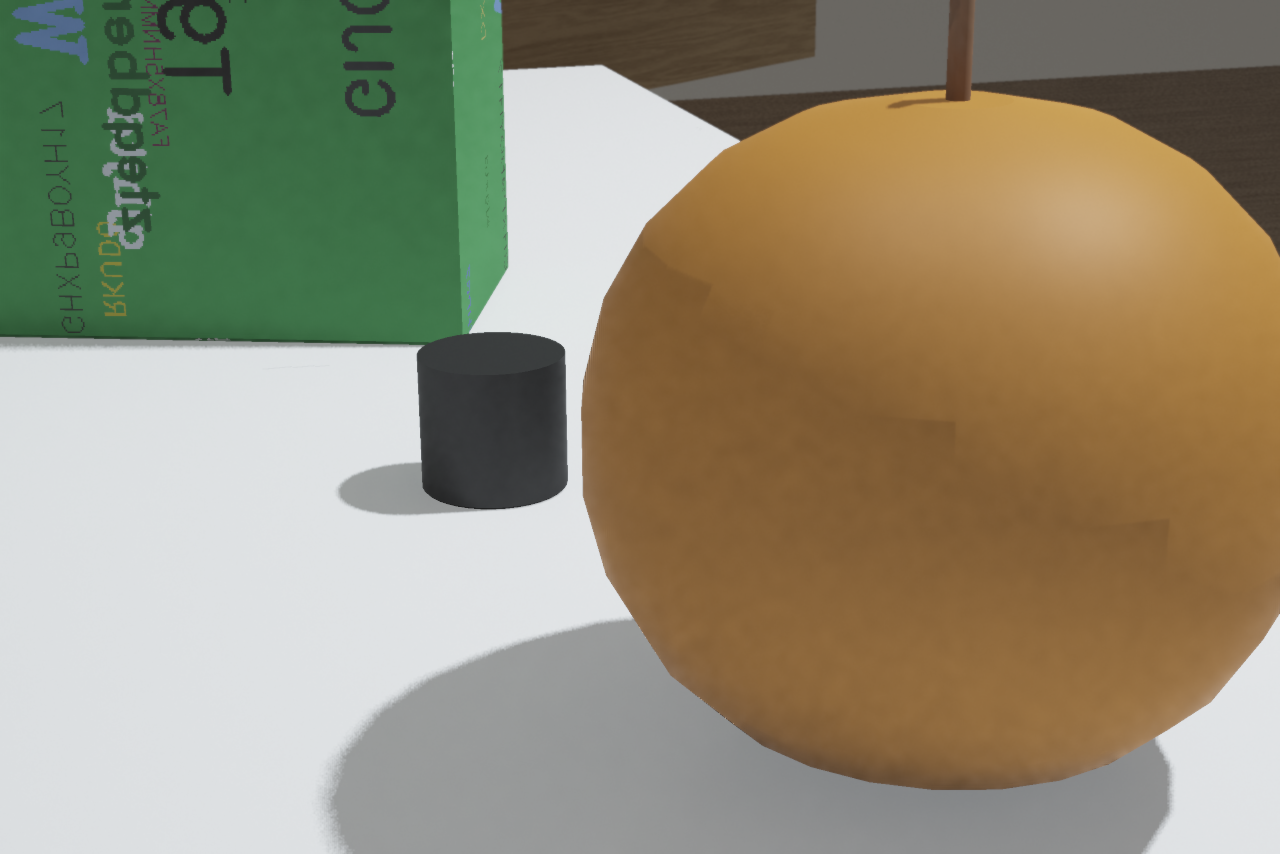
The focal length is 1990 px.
### For my lab report, what is the width of the cap?
approximately 2.1 cm

### Find the distance between the cap and the camera.
approximately 28.5 cm

